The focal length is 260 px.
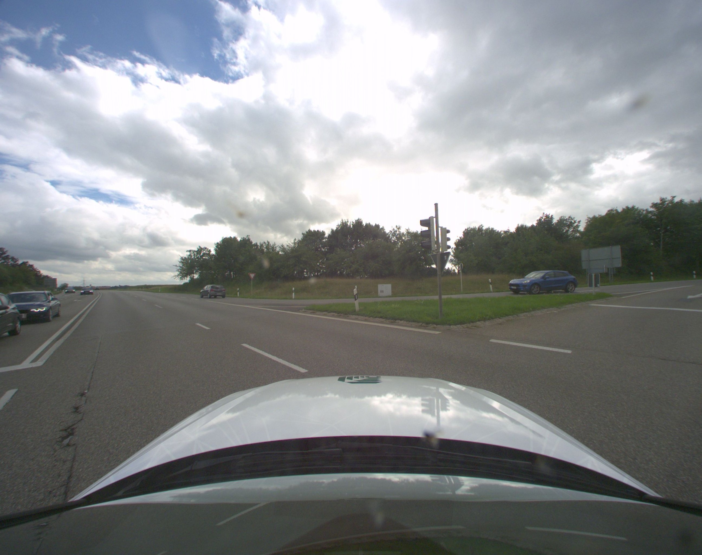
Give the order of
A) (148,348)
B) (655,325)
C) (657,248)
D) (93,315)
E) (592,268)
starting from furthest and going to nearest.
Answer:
(657,248), (592,268), (93,315), (655,325), (148,348)

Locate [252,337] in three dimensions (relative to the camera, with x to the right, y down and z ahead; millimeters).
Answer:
(-2851, 1677, 7246)

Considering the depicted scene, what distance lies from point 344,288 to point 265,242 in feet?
113

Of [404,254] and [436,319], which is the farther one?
[404,254]

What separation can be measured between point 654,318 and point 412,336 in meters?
7.78

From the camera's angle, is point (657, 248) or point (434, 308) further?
point (657, 248)

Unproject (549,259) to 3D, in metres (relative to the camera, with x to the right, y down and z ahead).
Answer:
(22.78, -1.91, 30.87)

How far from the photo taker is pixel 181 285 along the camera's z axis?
60198 mm

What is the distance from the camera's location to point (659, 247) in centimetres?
4239

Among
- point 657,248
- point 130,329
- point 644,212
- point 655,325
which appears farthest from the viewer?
point 644,212

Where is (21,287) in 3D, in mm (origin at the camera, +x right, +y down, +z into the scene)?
(-73374, 2393, 57675)

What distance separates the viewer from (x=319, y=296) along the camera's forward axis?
2778cm

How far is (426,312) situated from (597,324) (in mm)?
4804

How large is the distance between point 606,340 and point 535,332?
4.30ft

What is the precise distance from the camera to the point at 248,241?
55545 mm

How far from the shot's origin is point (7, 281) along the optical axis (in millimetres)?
48166

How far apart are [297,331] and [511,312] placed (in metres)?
7.55

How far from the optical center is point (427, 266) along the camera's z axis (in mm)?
30773

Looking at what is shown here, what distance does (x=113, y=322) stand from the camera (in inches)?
443

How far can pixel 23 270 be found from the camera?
6816cm

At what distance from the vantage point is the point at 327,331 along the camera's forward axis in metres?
7.73

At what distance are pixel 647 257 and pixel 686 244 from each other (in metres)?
16.7

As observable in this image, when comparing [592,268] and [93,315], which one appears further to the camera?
[592,268]
